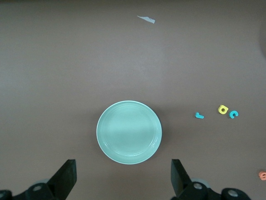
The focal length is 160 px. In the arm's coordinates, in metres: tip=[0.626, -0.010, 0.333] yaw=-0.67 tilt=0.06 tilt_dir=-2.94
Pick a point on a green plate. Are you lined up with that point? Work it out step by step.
Green plate: at (129, 132)
Spot straight below the gripper: (135, 108)
Offset right in the image ≈ -0.019 m
Offset up in the image ≈ -0.076 m
Image right, in the arm's axes = (cos(yaw), sin(yaw)) = (cos(-0.67), sin(-0.67)) = (0.784, -0.621)
Image up, in the arm's axes = (-sin(yaw), cos(yaw)) = (0.621, 0.784)
Move = offset right × image right + offset up × image up = -0.019 × (0.784, -0.621) + (-0.076) × (0.621, 0.784) = (-0.062, -0.048) m
Target = tip + move = (0.626, -0.010) + (-0.062, -0.048) = (0.564, -0.058) m
Length of the move = √((-0.062)² + (-0.048)²) = 0.078 m
Lined up (within 0.02 m)? 0.078 ≥ 0.02, so no
